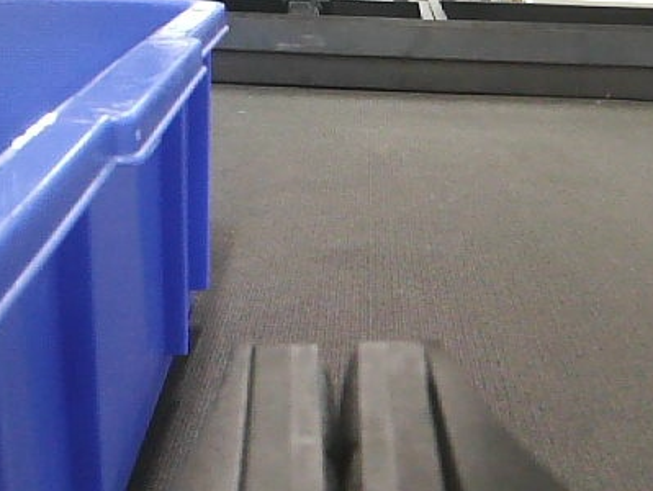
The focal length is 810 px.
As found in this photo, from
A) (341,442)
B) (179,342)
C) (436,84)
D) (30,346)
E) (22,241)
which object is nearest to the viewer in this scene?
(341,442)

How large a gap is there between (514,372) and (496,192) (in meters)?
0.27

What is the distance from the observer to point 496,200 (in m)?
0.65

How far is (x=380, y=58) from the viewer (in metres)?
0.97

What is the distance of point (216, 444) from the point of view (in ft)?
0.30

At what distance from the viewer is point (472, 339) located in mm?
454

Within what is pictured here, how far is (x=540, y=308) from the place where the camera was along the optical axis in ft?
1.61

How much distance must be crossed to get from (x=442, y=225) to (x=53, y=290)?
0.42 metres

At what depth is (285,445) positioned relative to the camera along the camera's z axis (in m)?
0.09

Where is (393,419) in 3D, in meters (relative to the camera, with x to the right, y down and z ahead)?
(0.007, 0.019, 0.093)

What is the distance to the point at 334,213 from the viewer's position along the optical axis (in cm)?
61.7

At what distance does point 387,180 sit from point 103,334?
44.7cm

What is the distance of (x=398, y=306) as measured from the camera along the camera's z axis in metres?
0.48

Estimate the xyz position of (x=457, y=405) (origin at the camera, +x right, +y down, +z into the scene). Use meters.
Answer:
(0.015, 0.019, 0.097)

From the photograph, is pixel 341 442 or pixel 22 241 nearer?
pixel 341 442

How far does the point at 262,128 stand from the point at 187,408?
474 mm

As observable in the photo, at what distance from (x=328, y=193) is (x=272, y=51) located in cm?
38.0

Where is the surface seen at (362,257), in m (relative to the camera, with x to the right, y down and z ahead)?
(0.024, 0.008, 0.546)

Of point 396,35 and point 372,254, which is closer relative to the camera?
point 372,254

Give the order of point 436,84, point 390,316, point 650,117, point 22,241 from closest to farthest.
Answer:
point 22,241 → point 390,316 → point 650,117 → point 436,84

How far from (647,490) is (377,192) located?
1.160 ft

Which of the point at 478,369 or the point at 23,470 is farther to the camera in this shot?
the point at 478,369

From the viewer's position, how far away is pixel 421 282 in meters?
0.51
